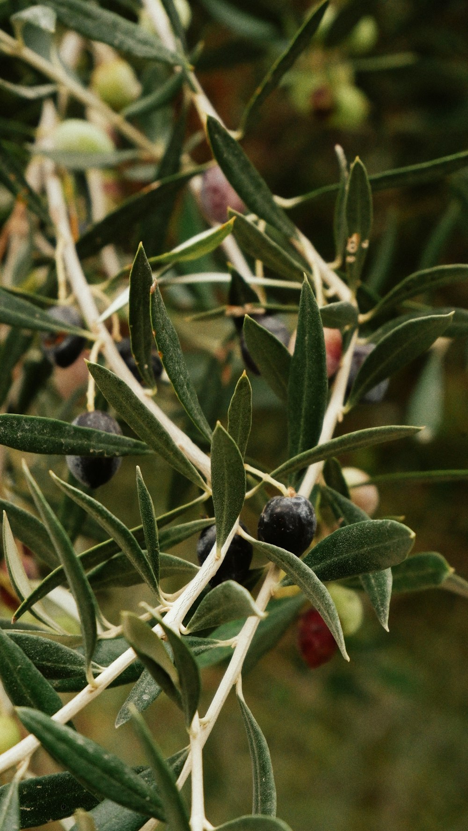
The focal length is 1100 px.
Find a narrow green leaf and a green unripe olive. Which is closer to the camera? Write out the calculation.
Narrow green leaf: at (69, 567), depth ≈ 22.5 cm
Green unripe olive: at (81, 137), depth ≈ 38.6 cm
Depths: 22.5 < 38.6
Answer: narrow green leaf
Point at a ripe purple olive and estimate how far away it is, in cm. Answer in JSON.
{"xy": [91, 464], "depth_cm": 27.6}
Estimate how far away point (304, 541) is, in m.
0.252
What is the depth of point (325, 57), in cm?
50.2
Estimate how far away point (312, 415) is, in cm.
27.2
